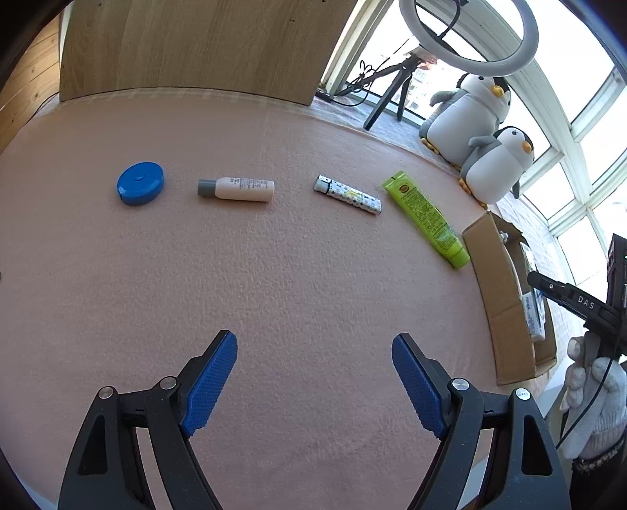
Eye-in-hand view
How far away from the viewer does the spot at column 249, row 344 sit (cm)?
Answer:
16.4 centimeters
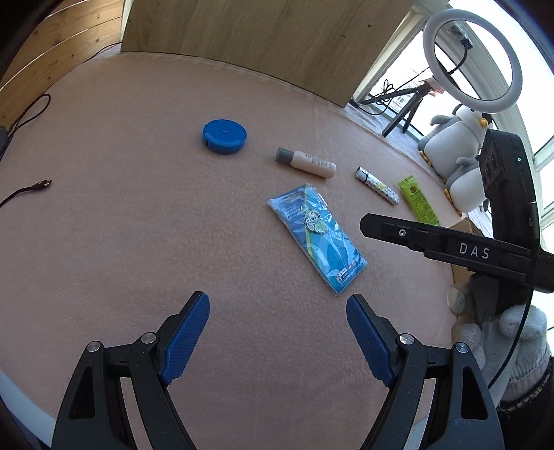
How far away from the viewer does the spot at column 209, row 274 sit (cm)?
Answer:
15.6 centimeters
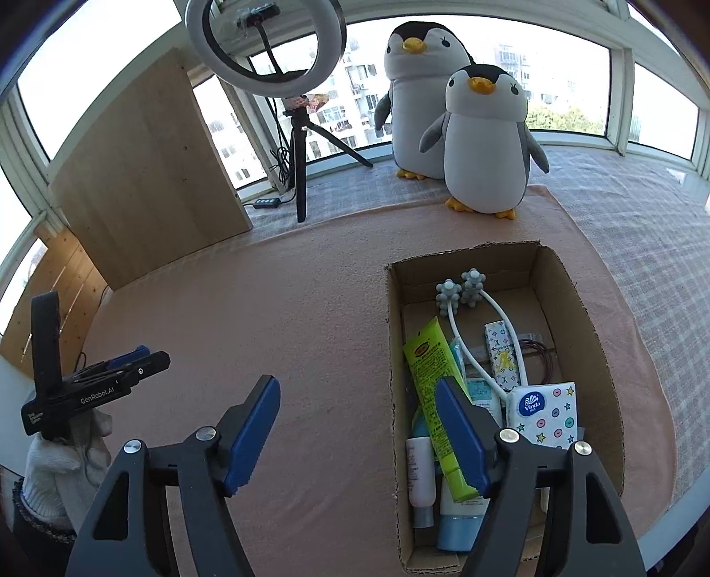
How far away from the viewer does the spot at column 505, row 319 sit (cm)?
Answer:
21.9 centimeters
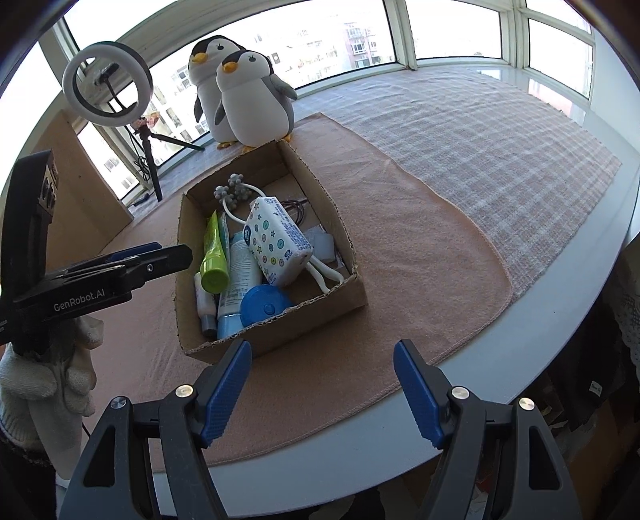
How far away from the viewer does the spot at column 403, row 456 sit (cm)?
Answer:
15.5 centimeters
